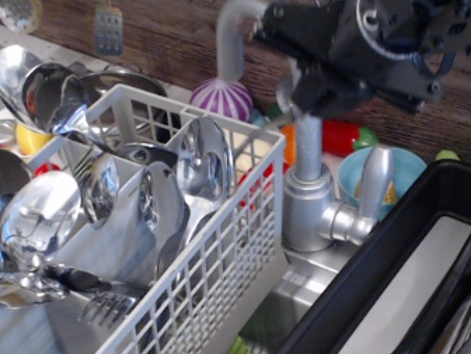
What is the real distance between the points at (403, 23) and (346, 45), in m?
0.047
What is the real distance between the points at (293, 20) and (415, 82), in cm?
7.4
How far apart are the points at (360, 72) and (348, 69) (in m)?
0.007
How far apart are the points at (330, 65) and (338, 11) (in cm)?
2.9
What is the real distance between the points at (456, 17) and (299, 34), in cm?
10.7
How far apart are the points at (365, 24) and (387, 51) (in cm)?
1.6
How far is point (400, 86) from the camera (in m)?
0.452
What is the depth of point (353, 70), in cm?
44.0
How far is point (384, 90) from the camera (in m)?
0.469
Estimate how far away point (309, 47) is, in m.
0.435
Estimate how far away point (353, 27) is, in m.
0.408
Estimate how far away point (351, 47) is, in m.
0.418
